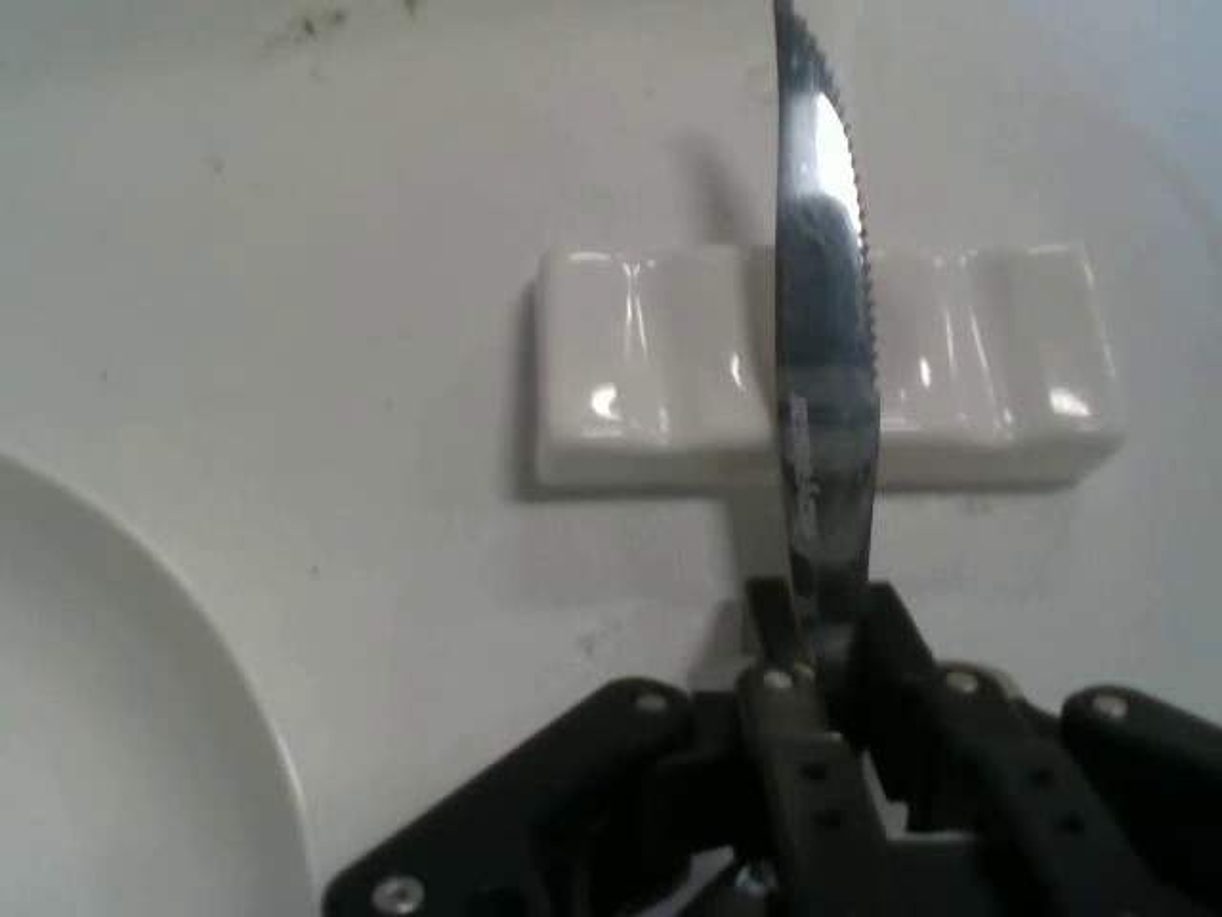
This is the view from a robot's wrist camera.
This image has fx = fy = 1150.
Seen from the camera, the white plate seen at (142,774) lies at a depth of 19 cm.
